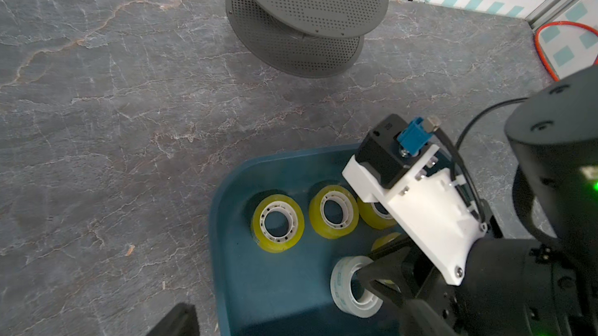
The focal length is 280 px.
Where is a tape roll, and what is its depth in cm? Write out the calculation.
Pixel: (279, 202)
Endpoints: (257, 243), (297, 204)
Apparent size = sqrt((297 - 257)**2 + (243 - 204)**2) = 56 px
Actual size ~ 5.0 cm
Distance = focal length * actual size / apparent size = 280 * 5.0 / 56 = 25.0 cm
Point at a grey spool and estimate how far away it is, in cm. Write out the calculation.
Pixel: (306, 56)
Endpoints: (226, 9), (349, 66)
Apparent size = sqrt((349 - 226)**2 + (66 - 9)**2) = 136 px
Actual size ~ 17.3 cm
Distance = focal length * actual size / apparent size = 280 * 17.3 / 136 = 35.6 cm
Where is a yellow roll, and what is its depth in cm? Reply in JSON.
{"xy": [337, 194], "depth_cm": 28.5}
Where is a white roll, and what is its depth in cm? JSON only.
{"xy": [364, 307], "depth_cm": 24.2}
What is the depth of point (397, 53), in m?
0.421
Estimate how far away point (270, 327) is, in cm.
23.6
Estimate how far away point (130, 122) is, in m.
0.270
